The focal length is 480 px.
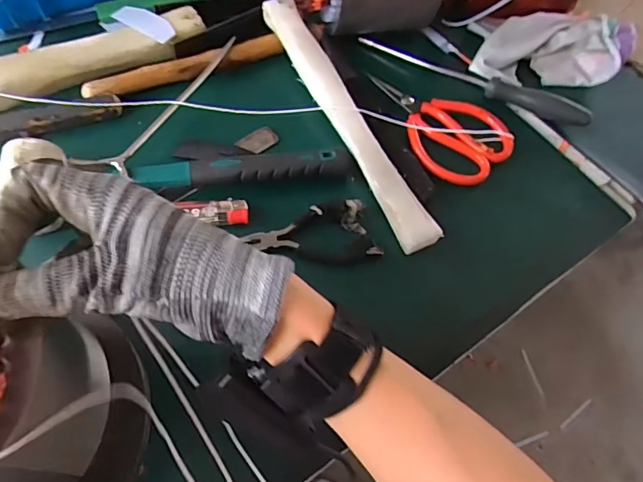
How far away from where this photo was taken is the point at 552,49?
19.97 inches

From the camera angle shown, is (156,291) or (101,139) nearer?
(156,291)

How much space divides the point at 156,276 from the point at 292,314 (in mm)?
64

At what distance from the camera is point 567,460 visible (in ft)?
3.589

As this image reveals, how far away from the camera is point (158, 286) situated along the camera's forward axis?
8.27 inches

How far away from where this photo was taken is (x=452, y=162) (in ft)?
1.487

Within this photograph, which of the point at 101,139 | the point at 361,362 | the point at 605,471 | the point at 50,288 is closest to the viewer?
the point at 50,288

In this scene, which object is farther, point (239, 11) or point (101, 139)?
point (239, 11)

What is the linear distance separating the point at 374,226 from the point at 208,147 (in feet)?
0.561

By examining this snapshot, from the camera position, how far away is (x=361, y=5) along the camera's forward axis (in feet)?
1.503

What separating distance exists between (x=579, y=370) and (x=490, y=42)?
84.2 centimetres

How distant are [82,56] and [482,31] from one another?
0.407 metres

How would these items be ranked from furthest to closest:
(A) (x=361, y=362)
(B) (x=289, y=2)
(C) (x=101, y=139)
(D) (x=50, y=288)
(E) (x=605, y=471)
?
1. (E) (x=605, y=471)
2. (B) (x=289, y=2)
3. (C) (x=101, y=139)
4. (A) (x=361, y=362)
5. (D) (x=50, y=288)

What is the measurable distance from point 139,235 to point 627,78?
584 millimetres

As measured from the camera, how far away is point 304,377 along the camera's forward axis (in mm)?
231

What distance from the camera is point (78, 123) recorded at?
0.441 metres

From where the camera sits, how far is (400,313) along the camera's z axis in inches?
17.47

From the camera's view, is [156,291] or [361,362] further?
[361,362]

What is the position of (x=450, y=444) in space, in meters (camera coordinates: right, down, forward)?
(0.065, 0.102, 0.237)

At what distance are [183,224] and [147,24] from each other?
0.353m

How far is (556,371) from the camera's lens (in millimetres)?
1088

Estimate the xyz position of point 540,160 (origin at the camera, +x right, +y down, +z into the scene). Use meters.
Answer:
(0.204, -0.074, 0.447)

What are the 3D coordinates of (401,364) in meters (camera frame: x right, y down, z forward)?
(0.041, 0.063, 0.243)
